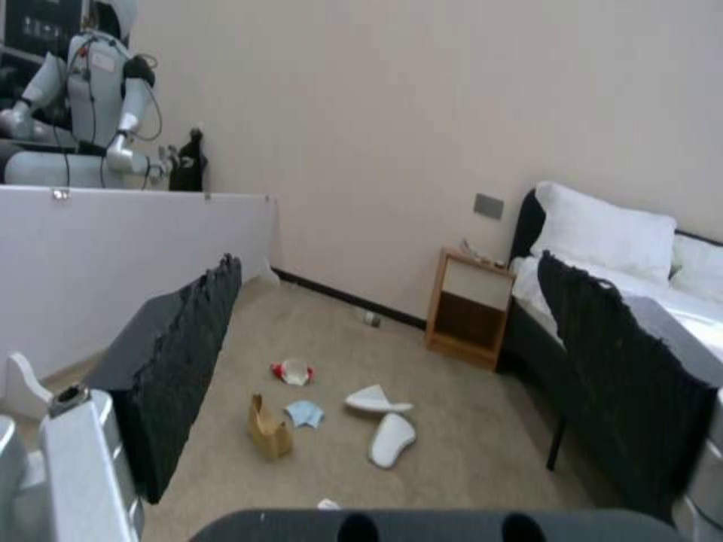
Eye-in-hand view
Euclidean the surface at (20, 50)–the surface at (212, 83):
1.8 m.
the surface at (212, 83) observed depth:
2.4 m.
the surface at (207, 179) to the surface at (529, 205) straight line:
2.1 m.
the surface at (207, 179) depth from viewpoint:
2.5 m.
